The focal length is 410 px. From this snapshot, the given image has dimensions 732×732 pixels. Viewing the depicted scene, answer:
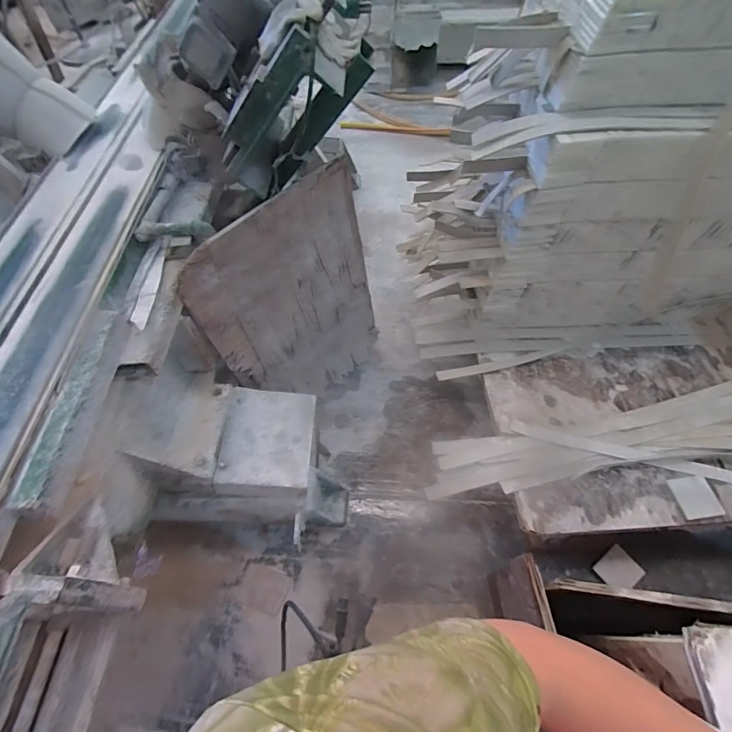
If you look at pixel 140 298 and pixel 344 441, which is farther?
pixel 344 441

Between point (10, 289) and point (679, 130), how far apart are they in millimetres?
1416

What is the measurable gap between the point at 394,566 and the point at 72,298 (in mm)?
1050

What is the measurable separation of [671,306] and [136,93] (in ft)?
6.039

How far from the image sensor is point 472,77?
1050 mm

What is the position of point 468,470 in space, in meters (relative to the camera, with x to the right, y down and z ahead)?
(0.273, 0.279, 1.093)

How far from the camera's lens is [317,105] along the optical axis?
91.6 centimetres

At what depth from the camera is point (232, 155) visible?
91.9cm

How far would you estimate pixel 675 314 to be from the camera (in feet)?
4.364

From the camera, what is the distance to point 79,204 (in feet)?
3.256

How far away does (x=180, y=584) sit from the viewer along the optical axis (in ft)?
4.108

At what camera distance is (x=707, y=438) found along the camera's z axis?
1.128 metres

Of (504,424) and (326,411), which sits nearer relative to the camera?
(504,424)

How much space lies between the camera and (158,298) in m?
0.878

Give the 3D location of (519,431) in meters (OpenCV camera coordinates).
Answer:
(0.416, 0.177, 1.110)

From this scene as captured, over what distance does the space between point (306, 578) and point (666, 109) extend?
146.5cm

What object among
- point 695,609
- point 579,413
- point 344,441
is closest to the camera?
point 695,609

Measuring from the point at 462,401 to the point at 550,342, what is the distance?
36.0 centimetres

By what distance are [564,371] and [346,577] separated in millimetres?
909

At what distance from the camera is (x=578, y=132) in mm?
850

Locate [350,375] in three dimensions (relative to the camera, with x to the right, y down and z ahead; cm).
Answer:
(-5.9, 3.5, 155.1)

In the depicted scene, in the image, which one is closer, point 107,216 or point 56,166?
point 107,216

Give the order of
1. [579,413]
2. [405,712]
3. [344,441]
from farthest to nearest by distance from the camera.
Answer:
[344,441], [579,413], [405,712]
